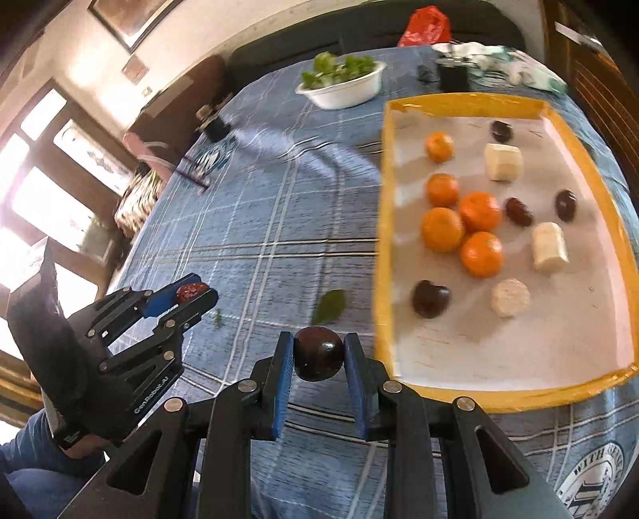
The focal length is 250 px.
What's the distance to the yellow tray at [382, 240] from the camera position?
172mm
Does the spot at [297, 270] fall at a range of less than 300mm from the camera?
yes
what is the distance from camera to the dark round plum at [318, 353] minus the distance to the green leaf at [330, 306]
-98mm
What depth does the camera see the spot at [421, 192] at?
218mm
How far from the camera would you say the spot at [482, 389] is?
131mm
